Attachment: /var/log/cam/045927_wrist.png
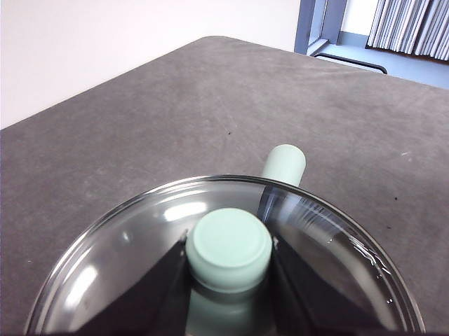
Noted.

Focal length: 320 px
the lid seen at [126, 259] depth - 6.0 inches.
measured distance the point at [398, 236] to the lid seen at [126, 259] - 12.1 inches.
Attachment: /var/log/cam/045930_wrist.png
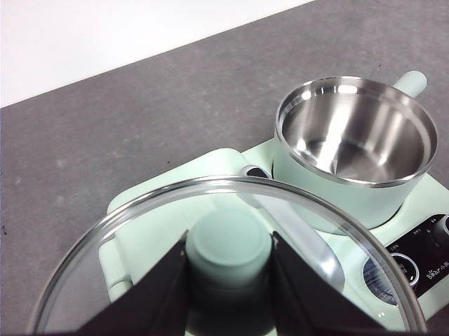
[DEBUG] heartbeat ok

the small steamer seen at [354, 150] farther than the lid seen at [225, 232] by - 12.0 inches.
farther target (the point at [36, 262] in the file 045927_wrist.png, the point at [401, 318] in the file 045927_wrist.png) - The point at [36, 262] in the file 045927_wrist.png.
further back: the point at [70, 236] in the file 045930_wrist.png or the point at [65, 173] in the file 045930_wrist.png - The point at [65, 173] in the file 045930_wrist.png.
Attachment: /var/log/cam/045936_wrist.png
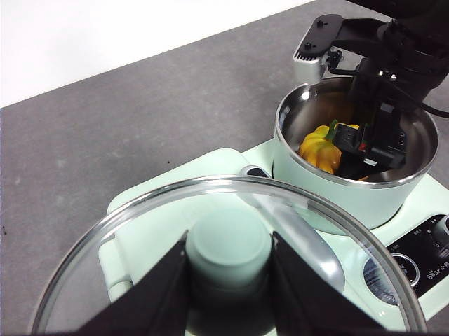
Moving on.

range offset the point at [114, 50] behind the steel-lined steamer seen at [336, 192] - 13.1 inches.
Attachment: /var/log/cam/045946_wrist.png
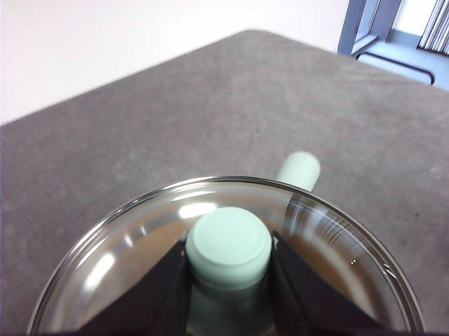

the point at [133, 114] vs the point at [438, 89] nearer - The point at [133, 114].
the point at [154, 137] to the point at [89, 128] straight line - 4.0 inches.
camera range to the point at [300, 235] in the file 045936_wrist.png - 10.3 inches.
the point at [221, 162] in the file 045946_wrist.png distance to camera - 17.6 inches.
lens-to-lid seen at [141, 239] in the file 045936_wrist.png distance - 11.8 inches.
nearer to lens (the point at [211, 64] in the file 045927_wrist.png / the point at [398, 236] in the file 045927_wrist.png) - The point at [398, 236] in the file 045927_wrist.png.
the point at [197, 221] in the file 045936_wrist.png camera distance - 4.0 inches.
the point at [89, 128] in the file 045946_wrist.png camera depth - 19.2 inches.
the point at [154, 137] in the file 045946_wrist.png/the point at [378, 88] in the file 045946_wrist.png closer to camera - The point at [154, 137] in the file 045946_wrist.png.
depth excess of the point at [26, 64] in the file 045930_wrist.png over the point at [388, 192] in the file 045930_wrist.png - 10.7 inches.
